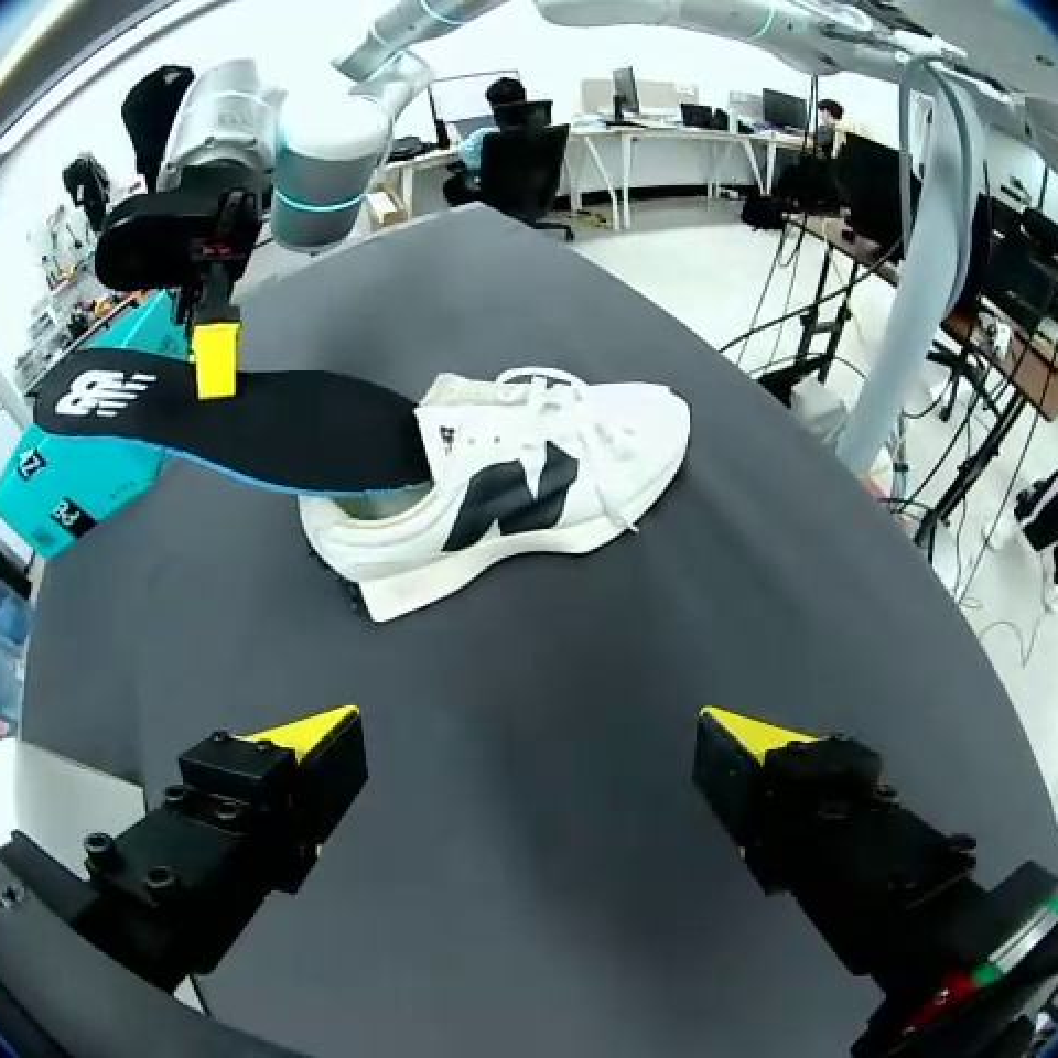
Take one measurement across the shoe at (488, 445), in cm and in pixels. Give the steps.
Actual size ≈ 12.1 cm
Opposite edges: (466, 380), (524, 551)
Size in the image = √((524 − 466)² + (551 − 380)²) = 181 px
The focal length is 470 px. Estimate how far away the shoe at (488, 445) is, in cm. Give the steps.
Distance from the camera = focal length × actual size / size in the image = 470 × 12.1 / 181 = 31.4 cm
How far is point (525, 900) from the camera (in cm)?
20.5
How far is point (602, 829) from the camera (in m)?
0.225
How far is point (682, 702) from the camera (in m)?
0.262
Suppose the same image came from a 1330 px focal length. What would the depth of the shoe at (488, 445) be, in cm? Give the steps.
Distance from the camera = focal length × actual size / size in the image = 1330 × 12.1 / 181 = 88.9 cm
